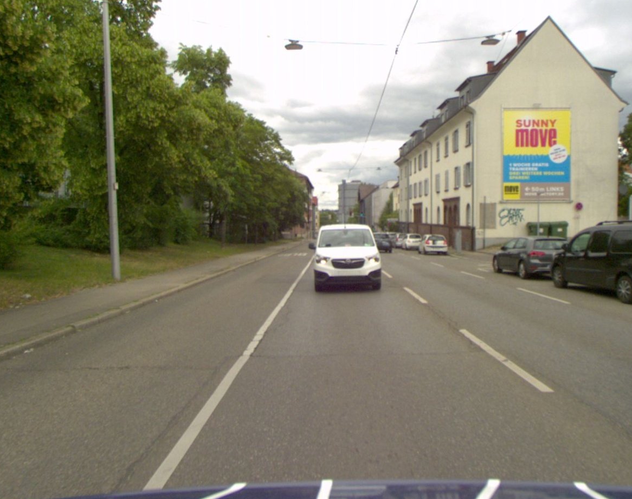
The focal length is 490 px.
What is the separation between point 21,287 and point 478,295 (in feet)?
36.1

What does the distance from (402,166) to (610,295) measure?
63.3 m

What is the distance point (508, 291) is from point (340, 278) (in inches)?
169

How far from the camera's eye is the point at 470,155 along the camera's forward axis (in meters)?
36.9

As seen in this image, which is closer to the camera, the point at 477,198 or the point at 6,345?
the point at 6,345

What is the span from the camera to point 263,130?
135 feet

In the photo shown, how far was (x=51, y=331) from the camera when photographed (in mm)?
8381

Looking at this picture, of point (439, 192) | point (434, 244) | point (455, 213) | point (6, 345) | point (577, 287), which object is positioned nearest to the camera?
point (6, 345)

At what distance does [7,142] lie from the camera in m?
8.26

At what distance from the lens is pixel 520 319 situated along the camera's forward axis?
842 cm

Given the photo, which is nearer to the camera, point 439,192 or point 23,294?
point 23,294

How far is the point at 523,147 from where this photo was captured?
3475cm

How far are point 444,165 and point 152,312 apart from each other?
38.8 metres

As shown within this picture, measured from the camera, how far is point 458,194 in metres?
40.1

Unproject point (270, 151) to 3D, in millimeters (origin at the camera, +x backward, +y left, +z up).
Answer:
(-41419, 3694, 8230)

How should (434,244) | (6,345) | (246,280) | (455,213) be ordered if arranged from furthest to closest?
(455,213), (434,244), (246,280), (6,345)

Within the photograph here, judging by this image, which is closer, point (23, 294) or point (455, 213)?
point (23, 294)

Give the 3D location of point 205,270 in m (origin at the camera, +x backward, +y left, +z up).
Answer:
(-20.58, 4.48, -0.85)

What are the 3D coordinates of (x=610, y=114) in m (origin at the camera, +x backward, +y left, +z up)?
(-34.40, -21.16, 9.70)

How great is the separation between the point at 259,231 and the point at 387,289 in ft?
147

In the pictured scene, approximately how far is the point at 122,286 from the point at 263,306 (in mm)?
5195

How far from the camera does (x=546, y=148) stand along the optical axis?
1366 inches

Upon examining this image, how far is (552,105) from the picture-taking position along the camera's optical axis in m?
34.5
